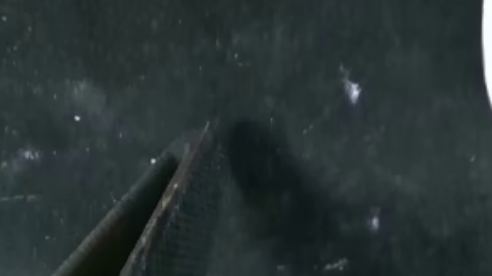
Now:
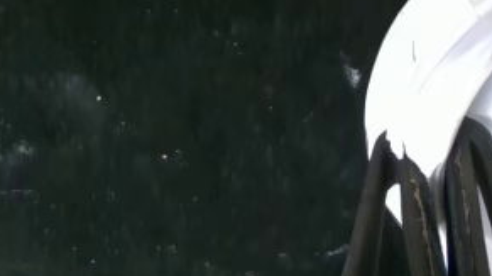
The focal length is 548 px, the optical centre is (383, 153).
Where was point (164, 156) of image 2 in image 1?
hidden
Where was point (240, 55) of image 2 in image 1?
[241, 66]
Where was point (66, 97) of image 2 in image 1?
[67, 107]
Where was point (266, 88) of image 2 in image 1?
[266, 100]
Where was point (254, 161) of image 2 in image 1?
[254, 172]
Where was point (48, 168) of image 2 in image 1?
[47, 177]
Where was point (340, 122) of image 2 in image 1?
[339, 136]
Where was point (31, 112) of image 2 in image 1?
[31, 122]
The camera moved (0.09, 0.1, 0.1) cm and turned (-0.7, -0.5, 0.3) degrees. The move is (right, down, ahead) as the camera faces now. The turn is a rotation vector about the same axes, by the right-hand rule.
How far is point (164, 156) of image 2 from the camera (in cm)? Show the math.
Match in image 1: hidden, so can't triangulate
Estimated depth ≈ 12.8 cm
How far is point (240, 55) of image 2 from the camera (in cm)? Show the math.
Match in image 1: (241, 66)
Lens distortion: small
Without the rotation = (241, 66) rotated by (0.7, 0.5, -0.3) degrees = (245, 60)
Parallax in x = 245 - 240 = 5 px, too small to triangulate
Estimated depth ≈ 12.0 cm
